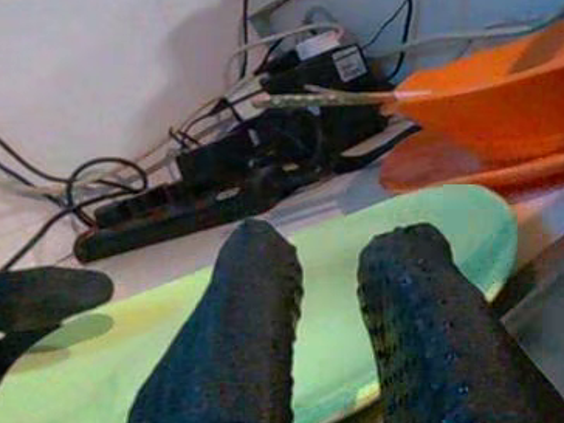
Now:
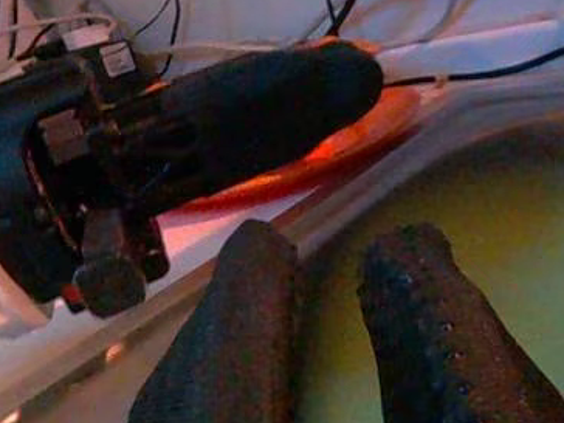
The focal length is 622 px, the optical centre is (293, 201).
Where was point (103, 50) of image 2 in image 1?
[334, 55]
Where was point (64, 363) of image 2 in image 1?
hidden
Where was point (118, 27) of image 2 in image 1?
[346, 31]
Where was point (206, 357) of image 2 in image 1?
on the gripper
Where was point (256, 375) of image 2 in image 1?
on the gripper
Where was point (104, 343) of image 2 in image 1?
hidden
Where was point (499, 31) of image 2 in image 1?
out of view
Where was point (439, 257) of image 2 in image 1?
on the gripper
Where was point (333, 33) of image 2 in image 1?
out of view
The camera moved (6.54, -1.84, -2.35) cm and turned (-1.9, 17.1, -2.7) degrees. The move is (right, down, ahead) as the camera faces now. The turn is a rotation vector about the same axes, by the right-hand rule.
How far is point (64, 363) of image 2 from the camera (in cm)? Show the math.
Same point in image 1: hidden, so can't triangulate
Depth by eye ≈ 22.8 cm
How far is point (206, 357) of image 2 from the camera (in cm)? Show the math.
Same point in image 1: it moves with the camera, so can't triangulate
Depth by eye ≈ 6.8 cm
